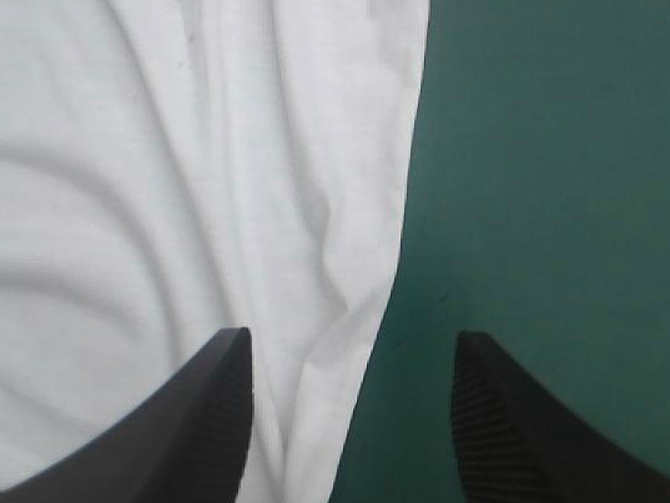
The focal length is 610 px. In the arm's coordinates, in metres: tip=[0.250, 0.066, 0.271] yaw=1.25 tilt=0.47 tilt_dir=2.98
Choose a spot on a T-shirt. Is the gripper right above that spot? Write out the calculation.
T-shirt: at (135, 154)
Going straight down, the gripper lands at: (376, 314)
Offset right in the picture ≈ -0.123 m
Offset up in the picture ≈ 0.079 m
Picture right, in the arm's axes = (cos(yaw), sin(yaw)) = (cos(1.25), sin(1.25)) = (0.315, 0.949)
Picture up, in the arm's axes = (-sin(yaw), cos(yaw)) = (-0.949, 0.315)
Move = offset right · picture right + offset up · picture up = -0.123 · (0.315, 0.949) + 0.079 · (-0.949, 0.315) = (-0.114, -0.092) m
Goal = tip + move = (0.250, 0.066) + (-0.114, -0.092) = (0.136, -0.026) m
Distance to move = √((-0.114)² + (-0.092)²) = 0.146 m
Lined up (within 0.02 m)? 0.146 ≥ 0.02, so no
